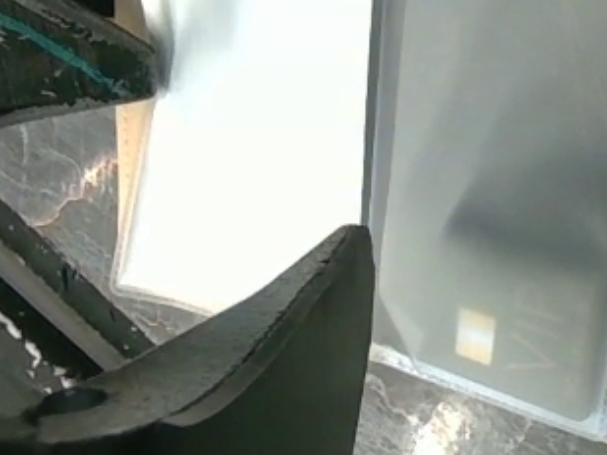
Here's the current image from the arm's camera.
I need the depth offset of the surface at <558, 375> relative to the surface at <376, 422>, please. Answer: -2 inches
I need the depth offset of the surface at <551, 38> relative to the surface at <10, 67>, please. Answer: -2 inches
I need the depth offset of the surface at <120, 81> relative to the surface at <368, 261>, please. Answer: 2 inches
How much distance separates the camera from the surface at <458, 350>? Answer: 7 inches
